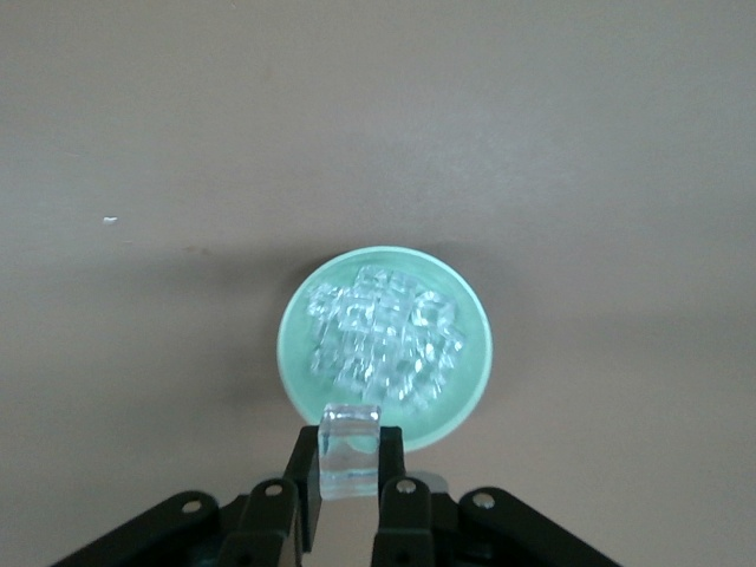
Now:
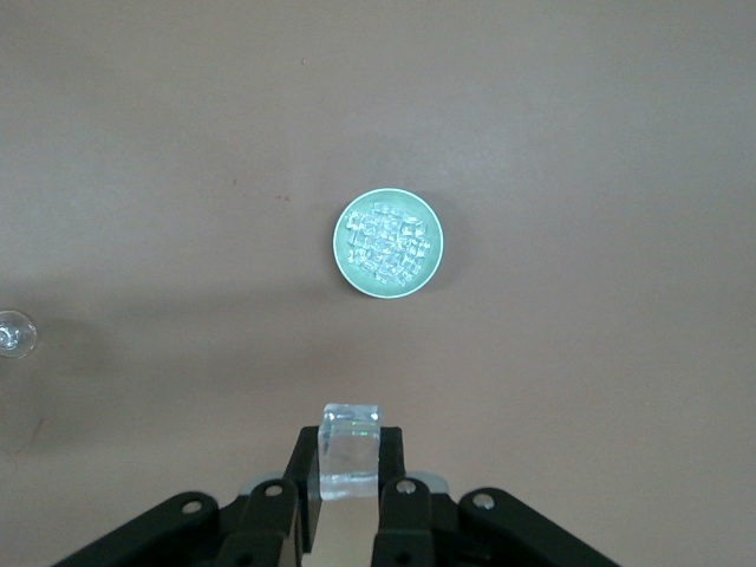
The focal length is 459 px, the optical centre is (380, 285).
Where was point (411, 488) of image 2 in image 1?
on the gripper
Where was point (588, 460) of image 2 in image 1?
out of view
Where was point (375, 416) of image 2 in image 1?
moved
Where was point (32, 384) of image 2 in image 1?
out of view
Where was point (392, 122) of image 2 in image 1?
[398, 115]
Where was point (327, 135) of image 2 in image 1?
[277, 137]
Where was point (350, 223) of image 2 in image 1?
[315, 305]
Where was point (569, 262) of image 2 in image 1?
[711, 374]
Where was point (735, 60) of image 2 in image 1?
out of view
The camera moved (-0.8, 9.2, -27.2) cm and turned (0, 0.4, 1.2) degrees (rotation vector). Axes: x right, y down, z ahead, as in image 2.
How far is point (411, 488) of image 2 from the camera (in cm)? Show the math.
In image 1: it moves with the camera, so can't triangulate
Depth by eye: about 11.6 cm
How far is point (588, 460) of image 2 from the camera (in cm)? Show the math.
In image 1: out of view, so can't triangulate
Depth by eye: about 66.2 cm
